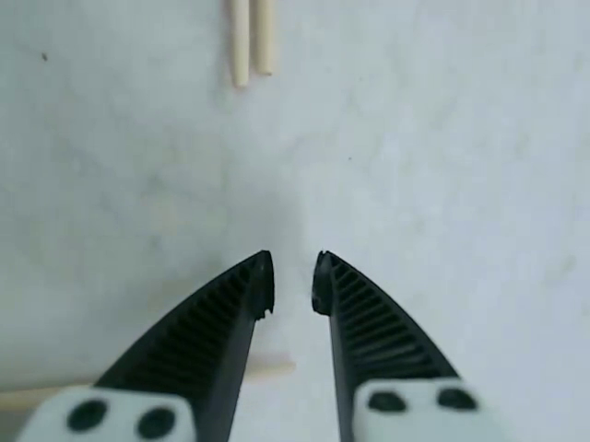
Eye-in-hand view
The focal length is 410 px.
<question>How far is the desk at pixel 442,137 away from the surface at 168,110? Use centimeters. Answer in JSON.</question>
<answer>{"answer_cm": 11}</answer>
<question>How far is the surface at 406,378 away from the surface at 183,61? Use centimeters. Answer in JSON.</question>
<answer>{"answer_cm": 13}</answer>
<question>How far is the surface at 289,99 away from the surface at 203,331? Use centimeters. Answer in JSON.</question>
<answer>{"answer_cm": 10}</answer>
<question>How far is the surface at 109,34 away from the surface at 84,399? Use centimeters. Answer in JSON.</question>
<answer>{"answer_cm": 12}</answer>
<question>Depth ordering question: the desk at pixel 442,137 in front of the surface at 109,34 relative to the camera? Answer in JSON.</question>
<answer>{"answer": false}</answer>
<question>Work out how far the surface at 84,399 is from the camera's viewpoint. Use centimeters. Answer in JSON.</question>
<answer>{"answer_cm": 7}</answer>
